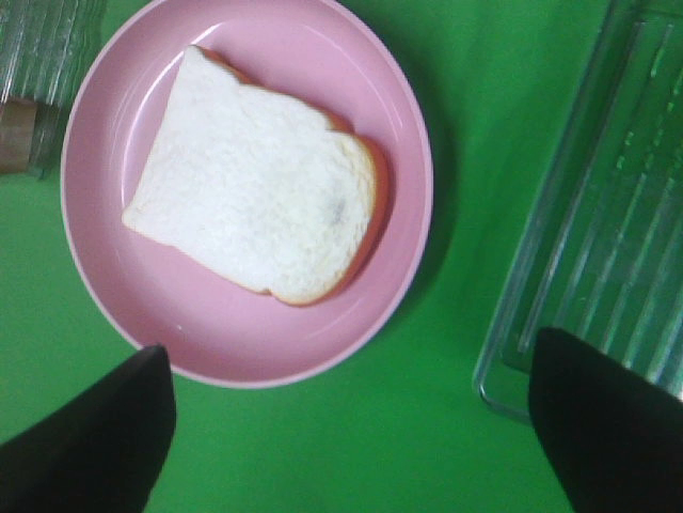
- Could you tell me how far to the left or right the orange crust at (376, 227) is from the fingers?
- 0.020 m to the right
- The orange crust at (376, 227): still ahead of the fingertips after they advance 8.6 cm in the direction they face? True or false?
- true
